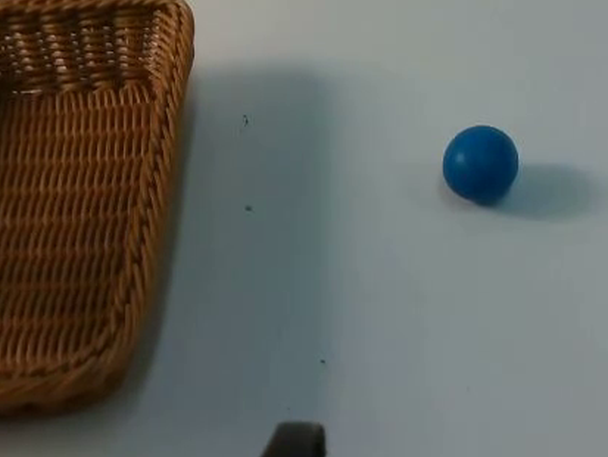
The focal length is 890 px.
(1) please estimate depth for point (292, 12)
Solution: 25.0 inches.
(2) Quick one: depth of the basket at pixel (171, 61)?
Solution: 20.3 inches.
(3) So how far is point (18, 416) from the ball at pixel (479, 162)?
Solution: 10.6 inches.
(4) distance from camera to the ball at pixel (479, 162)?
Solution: 18.9 inches.
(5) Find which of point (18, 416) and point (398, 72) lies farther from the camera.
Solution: Point (398, 72).
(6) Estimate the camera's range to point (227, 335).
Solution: 18.3 inches.
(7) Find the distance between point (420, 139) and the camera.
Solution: 21.2 inches.
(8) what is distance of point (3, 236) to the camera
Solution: 20.6 inches.
